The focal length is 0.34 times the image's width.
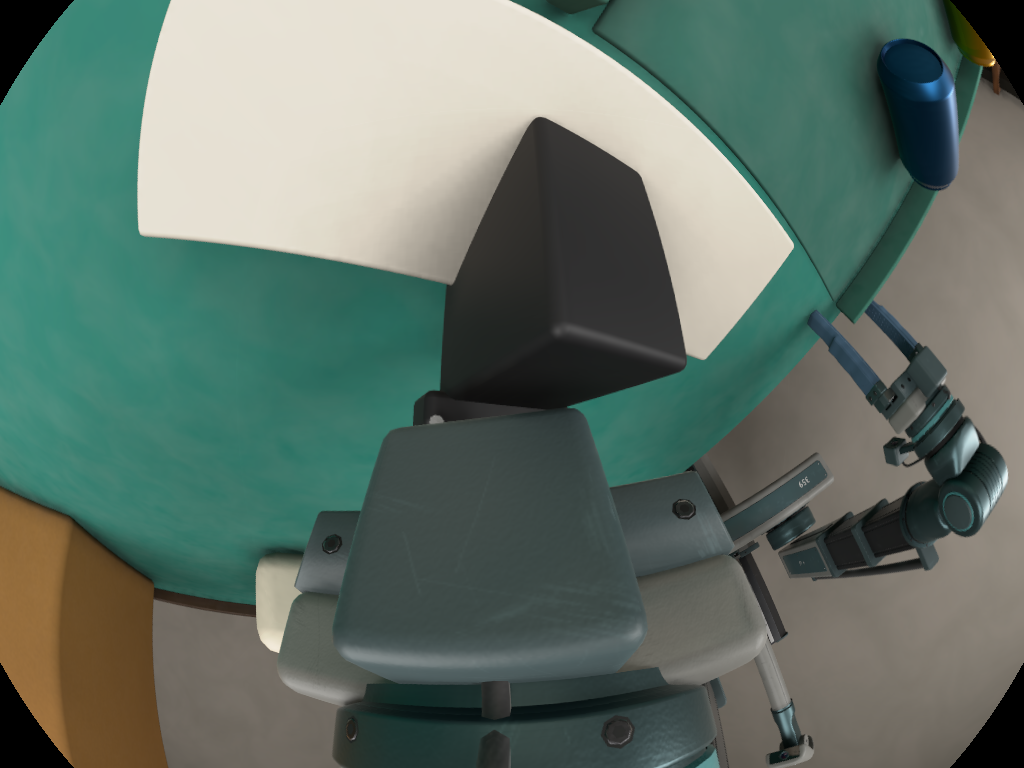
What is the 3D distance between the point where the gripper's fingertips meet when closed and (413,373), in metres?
0.055

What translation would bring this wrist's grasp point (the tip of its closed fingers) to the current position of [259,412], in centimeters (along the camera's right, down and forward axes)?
(-14.7, 4.0, 0.7)

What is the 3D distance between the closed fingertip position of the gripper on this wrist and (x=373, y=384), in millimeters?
77

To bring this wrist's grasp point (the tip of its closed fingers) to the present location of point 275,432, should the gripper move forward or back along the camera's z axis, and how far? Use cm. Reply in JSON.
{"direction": "forward", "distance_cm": 2.3}

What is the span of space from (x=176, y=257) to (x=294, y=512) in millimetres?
252

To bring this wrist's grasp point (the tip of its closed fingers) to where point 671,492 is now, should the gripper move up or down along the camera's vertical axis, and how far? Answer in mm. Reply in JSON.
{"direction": "down", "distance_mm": 44}

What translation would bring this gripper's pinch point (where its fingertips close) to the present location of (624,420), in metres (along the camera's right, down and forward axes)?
(0.102, 0.054, 0.122)

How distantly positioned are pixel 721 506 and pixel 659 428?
732mm

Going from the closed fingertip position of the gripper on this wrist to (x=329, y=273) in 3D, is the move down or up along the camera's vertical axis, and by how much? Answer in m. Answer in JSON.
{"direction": "up", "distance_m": 0.024}

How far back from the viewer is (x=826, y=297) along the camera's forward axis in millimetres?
245

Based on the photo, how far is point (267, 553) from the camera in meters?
0.332

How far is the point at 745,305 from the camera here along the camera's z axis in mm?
106

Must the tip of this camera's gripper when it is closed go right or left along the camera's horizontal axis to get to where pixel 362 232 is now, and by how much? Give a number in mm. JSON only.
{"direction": "left", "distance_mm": 23}

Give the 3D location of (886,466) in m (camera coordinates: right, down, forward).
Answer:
(1.421, 0.313, 0.756)

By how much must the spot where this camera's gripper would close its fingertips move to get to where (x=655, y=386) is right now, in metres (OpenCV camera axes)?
(0.120, 0.025, 0.097)

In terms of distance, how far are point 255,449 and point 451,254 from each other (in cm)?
22.0

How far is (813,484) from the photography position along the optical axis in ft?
1.848

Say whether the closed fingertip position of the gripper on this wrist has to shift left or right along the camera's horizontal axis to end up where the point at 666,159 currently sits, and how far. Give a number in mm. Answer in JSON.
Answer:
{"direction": "right", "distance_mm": 40}

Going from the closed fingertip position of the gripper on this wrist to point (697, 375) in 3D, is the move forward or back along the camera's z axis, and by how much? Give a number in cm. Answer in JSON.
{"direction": "forward", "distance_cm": 10.4}

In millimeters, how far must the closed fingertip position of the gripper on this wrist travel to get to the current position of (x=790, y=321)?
285
